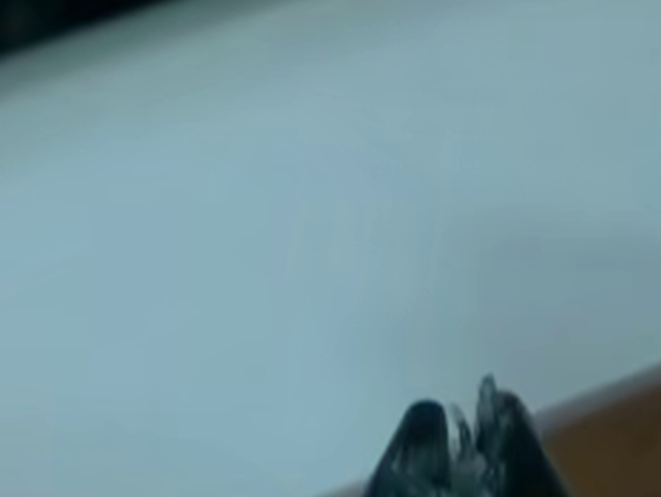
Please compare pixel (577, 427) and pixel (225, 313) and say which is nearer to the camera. pixel (225, 313)
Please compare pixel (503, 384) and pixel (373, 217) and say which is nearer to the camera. pixel (373, 217)
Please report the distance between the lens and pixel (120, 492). 0.664m
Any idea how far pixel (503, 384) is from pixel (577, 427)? 0.069m
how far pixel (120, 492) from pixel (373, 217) 0.265m
